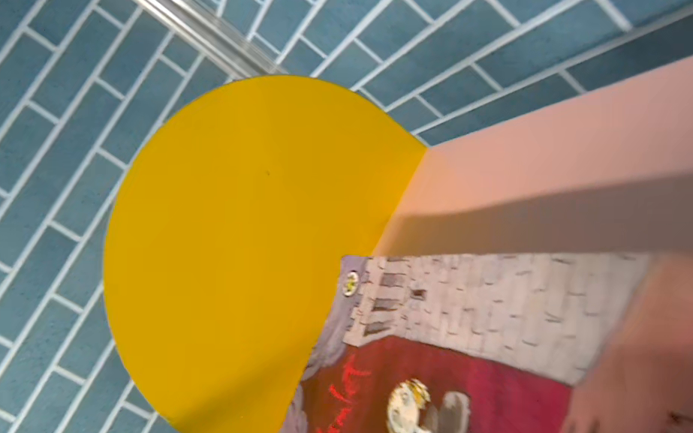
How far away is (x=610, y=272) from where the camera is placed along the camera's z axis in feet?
0.417

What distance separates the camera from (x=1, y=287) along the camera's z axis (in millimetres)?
515

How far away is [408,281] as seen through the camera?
20.7 centimetres

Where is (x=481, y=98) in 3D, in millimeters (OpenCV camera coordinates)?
(120, -96, 472)

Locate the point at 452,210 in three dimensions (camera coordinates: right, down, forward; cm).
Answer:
(4.9, -0.1, 24.1)

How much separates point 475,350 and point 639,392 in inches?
2.11

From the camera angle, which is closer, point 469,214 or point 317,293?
point 469,214

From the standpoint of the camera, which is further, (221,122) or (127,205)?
(221,122)

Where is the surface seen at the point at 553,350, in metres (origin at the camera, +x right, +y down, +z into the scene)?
(0.053, 0.033, 0.131)

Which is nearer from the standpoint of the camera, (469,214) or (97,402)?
(469,214)

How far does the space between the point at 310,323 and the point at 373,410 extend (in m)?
0.091

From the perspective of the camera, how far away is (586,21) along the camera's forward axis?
1.132ft

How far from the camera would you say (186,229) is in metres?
0.254

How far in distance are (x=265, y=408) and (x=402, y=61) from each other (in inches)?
13.13

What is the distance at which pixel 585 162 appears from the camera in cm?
18.6

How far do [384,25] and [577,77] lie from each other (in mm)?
163

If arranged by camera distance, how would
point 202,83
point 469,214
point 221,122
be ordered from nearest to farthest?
point 469,214, point 221,122, point 202,83

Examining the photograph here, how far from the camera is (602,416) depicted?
0.111 meters

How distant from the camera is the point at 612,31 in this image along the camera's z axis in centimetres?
34.1

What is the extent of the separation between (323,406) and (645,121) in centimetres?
16.1

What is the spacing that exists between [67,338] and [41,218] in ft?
0.414

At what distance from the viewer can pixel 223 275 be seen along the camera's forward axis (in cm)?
25.9

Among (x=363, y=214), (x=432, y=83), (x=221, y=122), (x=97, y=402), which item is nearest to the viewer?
(x=221, y=122)
